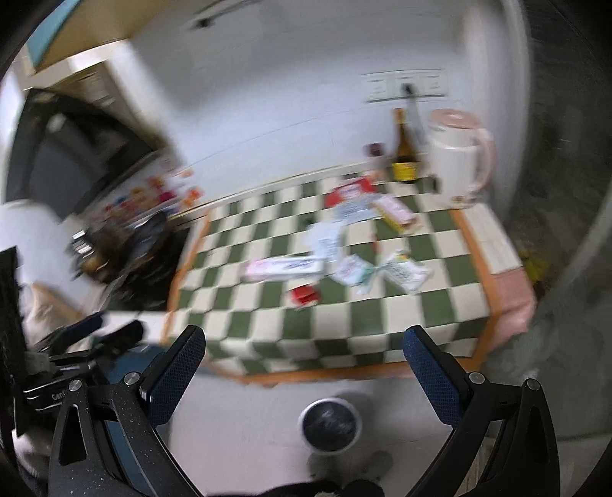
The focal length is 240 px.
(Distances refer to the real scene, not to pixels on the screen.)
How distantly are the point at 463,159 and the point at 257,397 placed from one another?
54.42 inches

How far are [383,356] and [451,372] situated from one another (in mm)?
470

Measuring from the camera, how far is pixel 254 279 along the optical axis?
0.610m

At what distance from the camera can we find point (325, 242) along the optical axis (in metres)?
0.611

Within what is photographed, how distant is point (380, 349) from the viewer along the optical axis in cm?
46.2

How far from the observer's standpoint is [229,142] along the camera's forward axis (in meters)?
0.682

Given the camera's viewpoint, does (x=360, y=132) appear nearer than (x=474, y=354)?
No

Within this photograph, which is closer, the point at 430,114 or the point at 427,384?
the point at 427,384

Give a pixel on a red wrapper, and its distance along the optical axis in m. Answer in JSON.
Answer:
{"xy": [304, 295], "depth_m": 0.518}

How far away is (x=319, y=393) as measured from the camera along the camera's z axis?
3.539 ft

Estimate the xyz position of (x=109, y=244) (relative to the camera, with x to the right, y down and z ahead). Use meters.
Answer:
(-0.880, -0.071, 0.799)

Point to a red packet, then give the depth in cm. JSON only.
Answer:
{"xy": [350, 191], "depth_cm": 69.4}

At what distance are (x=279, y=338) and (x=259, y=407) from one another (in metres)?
0.907

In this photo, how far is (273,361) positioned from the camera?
1.768ft

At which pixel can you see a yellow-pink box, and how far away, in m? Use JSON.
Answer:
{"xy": [396, 210], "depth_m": 0.568}

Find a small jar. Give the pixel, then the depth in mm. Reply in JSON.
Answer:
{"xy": [375, 151], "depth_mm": 617}

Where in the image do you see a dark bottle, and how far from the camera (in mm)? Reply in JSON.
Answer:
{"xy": [404, 153], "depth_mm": 585}

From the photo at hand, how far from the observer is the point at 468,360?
446mm

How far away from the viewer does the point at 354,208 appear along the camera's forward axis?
637mm

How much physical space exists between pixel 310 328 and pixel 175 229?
78.5cm

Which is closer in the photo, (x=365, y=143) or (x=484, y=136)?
(x=484, y=136)

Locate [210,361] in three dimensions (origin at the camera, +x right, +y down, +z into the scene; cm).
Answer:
(-26.1, 28.4, 58.2)

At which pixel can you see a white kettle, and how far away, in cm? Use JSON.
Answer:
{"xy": [457, 164], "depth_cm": 43.6}
